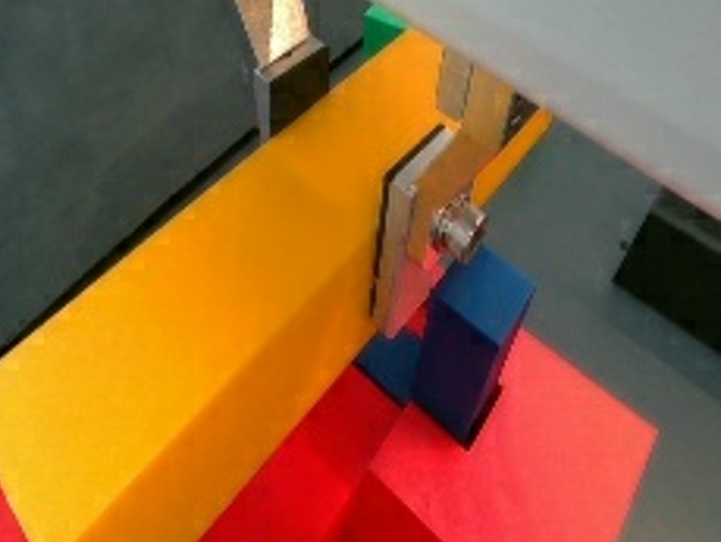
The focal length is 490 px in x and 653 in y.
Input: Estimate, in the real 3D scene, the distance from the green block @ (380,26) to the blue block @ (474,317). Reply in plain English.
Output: The distance separating the green block @ (380,26) and the blue block @ (474,317) is roughly 0.31 m.
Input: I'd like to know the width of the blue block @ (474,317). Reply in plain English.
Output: From the image, the width of the blue block @ (474,317) is estimated at 0.03 m.
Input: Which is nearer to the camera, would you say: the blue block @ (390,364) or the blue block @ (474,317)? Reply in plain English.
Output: In the depth comparison of the blue block @ (390,364) and the blue block @ (474,317), the closer one is the blue block @ (474,317).
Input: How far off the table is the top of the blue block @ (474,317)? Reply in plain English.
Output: The top of the blue block @ (474,317) is 0.11 m above the table.
